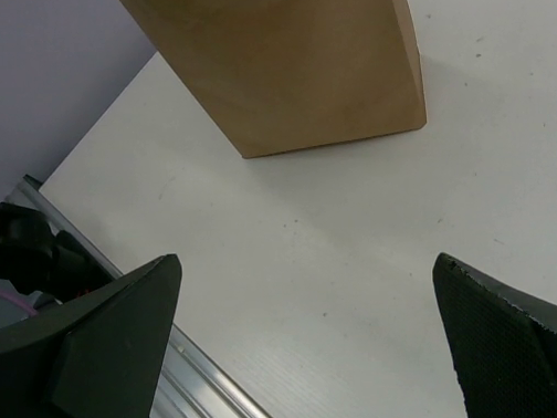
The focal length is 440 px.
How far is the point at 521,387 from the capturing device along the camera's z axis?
8.5 cm

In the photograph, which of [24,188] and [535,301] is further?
[24,188]

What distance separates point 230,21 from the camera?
1.240 ft

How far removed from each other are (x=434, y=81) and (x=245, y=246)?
12.48 inches

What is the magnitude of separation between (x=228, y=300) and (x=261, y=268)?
5.5 cm

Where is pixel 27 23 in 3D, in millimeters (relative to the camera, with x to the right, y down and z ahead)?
(-401, -296, 711)

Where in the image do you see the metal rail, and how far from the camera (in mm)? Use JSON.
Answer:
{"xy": [222, 404], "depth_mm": 467}

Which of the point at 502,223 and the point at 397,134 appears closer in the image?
the point at 502,223

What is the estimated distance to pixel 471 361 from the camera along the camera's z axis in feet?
0.365

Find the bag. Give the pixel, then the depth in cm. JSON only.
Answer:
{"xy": [288, 39], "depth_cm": 39.3}

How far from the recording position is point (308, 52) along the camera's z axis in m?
0.407

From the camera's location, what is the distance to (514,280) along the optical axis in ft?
1.306

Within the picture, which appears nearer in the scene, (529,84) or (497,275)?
(497,275)

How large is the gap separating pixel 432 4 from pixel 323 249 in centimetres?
38.6

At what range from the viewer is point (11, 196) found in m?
0.806

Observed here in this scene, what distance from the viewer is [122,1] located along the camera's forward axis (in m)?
0.397

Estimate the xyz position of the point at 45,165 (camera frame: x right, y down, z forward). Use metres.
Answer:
(-0.431, -0.081, 0.831)

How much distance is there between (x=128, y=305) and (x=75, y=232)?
64.8 centimetres

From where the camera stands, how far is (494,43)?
0.521 meters
